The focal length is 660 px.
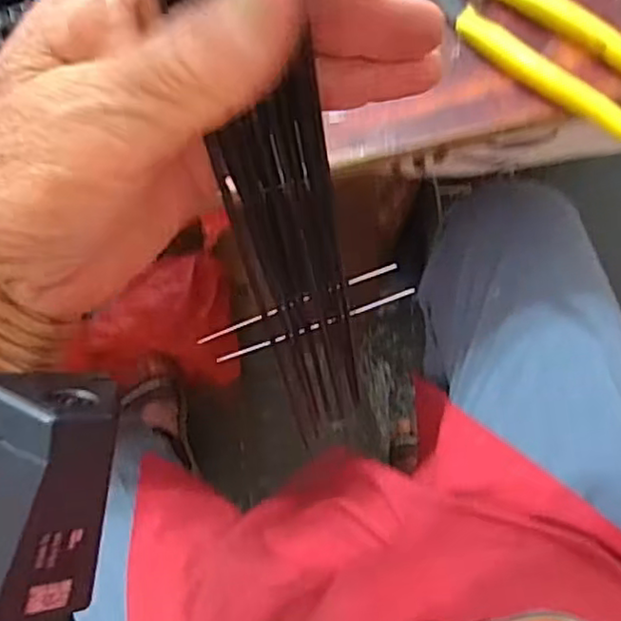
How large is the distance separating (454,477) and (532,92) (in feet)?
0.835

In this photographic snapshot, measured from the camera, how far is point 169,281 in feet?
1.000

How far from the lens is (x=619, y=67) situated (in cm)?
35.0

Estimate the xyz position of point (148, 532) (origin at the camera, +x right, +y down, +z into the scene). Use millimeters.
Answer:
(-124, 174, 514)

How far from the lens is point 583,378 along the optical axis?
0.426 m

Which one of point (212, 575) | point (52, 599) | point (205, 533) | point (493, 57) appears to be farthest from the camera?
point (205, 533)

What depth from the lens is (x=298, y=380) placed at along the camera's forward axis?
41.47 inches

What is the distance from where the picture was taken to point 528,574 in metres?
0.369

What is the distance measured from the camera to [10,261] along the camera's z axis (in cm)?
17.9

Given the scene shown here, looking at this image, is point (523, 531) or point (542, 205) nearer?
point (523, 531)

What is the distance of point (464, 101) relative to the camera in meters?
0.364

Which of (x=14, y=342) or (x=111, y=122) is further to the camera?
(x=14, y=342)

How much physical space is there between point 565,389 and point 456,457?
9.2 centimetres

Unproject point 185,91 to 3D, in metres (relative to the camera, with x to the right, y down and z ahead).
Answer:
(-0.026, -0.047, 0.156)

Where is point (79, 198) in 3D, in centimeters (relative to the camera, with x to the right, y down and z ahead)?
(-5.2, -2.5, 16.3)

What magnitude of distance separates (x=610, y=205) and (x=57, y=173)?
1043 mm

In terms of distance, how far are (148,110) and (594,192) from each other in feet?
3.389

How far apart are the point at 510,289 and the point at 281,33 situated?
1.153ft

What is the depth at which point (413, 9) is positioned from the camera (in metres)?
0.212

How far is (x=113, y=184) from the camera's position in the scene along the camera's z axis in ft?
0.532

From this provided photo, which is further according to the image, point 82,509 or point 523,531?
point 523,531

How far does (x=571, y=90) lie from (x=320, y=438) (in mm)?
777

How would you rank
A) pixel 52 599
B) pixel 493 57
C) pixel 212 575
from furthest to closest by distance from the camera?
pixel 212 575
pixel 493 57
pixel 52 599
